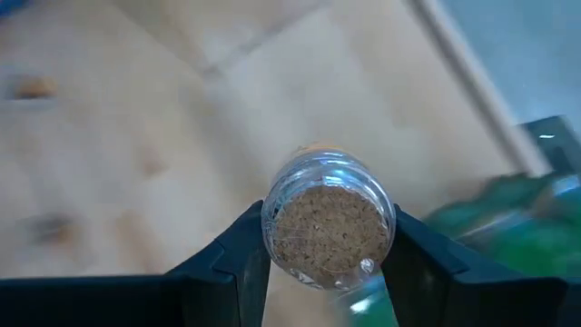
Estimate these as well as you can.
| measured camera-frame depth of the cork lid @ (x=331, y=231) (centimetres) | 7.9 |
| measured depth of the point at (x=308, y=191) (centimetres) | 7.9 |
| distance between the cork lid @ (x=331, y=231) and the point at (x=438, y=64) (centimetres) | 25.5 |
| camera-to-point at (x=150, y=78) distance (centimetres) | 35.0 |
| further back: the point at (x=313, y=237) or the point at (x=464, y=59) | point at (x=464, y=59) |
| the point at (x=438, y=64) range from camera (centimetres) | 27.3 |
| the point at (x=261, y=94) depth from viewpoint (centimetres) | 28.9 |
